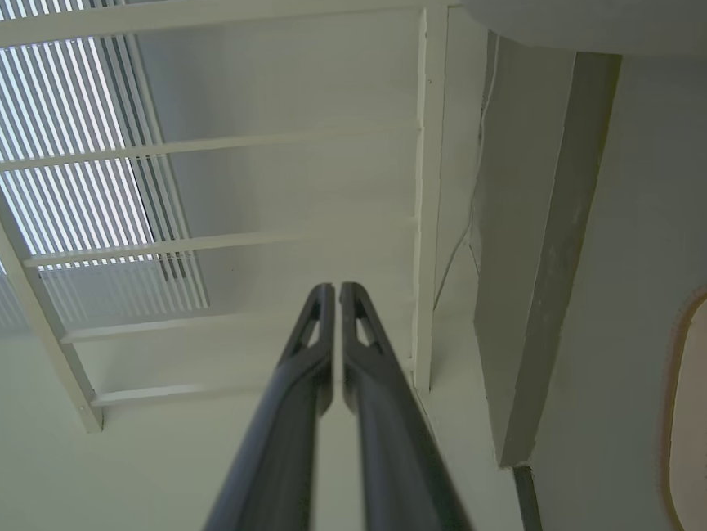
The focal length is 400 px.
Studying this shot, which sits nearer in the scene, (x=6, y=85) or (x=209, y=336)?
(x=6, y=85)

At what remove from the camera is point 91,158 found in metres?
0.706

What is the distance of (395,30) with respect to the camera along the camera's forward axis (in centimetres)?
84.9

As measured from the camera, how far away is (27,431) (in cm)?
94.8

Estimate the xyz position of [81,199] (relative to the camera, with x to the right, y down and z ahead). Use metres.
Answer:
(-0.556, -0.136, 0.778)

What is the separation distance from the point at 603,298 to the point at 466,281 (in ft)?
1.489

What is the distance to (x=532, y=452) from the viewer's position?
96.2cm

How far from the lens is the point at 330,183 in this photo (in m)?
0.993

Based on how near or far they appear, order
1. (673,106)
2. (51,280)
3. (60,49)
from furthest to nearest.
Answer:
(51,280) → (60,49) → (673,106)

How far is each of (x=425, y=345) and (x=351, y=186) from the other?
42.2 cm

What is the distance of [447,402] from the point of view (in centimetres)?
101.2

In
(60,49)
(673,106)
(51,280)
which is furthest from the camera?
(51,280)

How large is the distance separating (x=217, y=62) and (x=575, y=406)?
98.9 cm

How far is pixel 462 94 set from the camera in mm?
893

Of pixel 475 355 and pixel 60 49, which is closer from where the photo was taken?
pixel 60 49

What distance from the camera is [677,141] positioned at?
49.8cm

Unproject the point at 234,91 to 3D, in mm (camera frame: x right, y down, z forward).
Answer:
(-261, -383, 862)

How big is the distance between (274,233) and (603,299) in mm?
577

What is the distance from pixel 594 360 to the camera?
2.314 feet

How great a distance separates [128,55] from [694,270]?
0.900 m

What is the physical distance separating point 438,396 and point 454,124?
0.650 m

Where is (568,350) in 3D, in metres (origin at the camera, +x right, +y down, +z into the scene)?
(0.402, 0.160, 0.776)

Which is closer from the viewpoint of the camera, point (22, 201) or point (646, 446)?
point (646, 446)
